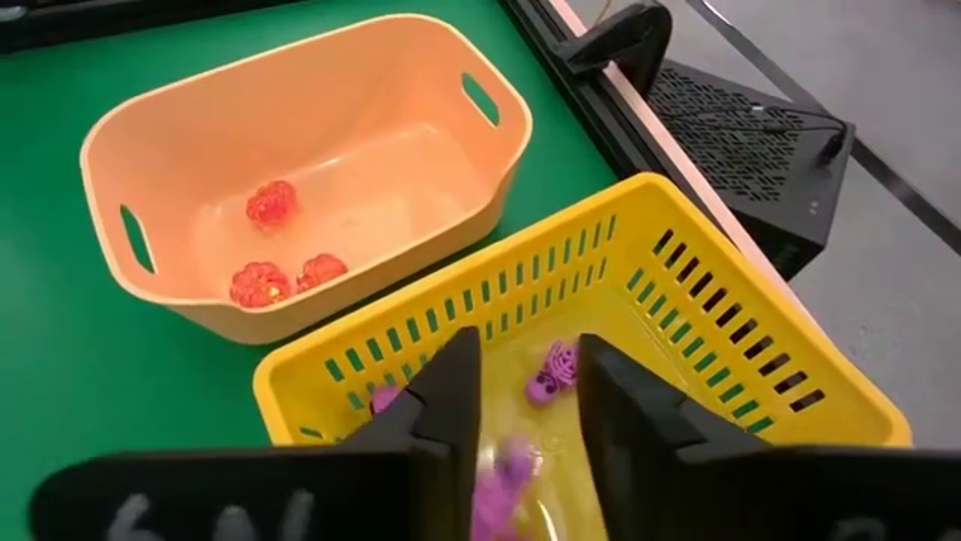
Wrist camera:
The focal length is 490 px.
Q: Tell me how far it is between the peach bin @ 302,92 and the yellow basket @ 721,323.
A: 0.201 m
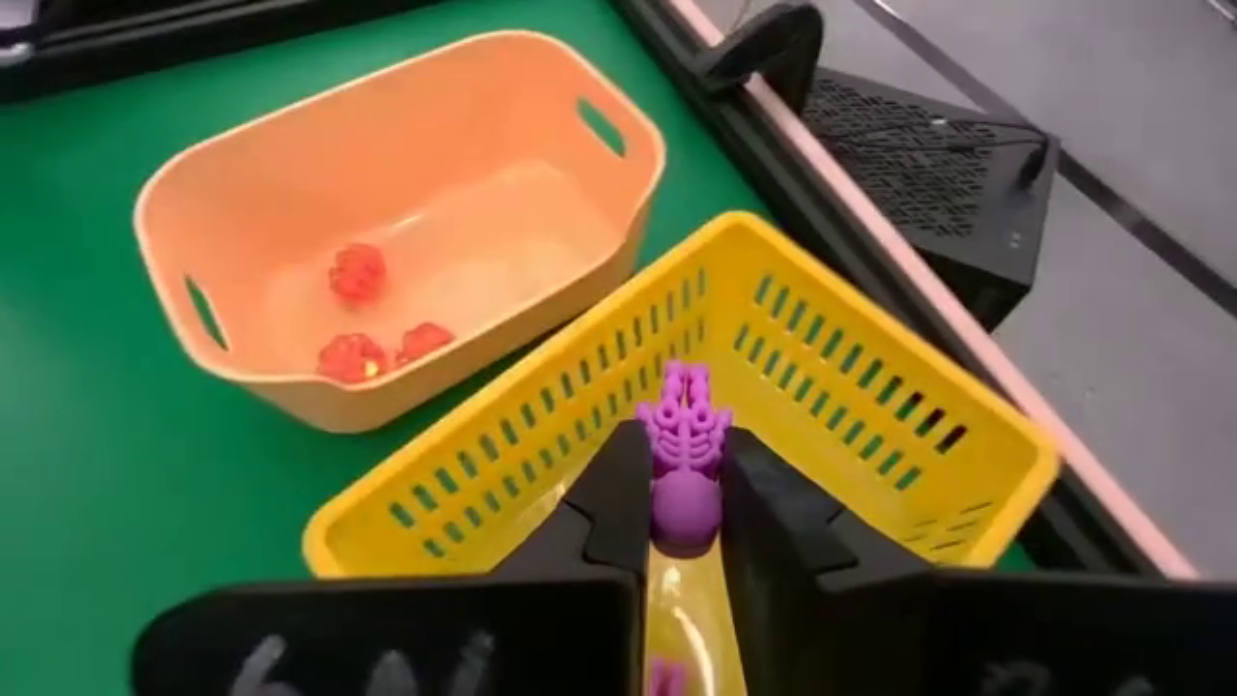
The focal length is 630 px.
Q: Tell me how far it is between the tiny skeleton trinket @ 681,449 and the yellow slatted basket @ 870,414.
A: 0.118 m
